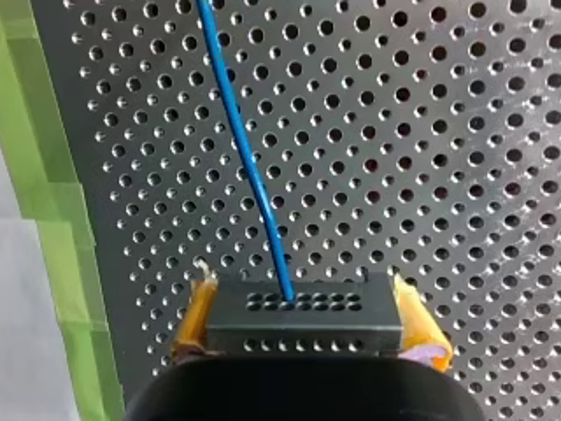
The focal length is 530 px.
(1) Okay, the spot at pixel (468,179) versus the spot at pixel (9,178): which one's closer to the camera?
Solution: Should be the spot at pixel (468,179).
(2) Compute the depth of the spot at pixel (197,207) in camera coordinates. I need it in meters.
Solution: That's 0.347 m.
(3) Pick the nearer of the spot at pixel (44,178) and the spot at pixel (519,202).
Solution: The closer one is the spot at pixel (519,202).
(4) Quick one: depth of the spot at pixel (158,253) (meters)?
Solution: It's 0.365 m away.
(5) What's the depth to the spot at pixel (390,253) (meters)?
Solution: Around 0.333 m.
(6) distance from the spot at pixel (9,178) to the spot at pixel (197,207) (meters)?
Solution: I'd say 0.132 m.
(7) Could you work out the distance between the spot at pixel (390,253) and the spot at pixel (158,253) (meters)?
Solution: Roughly 0.157 m in a straight line.
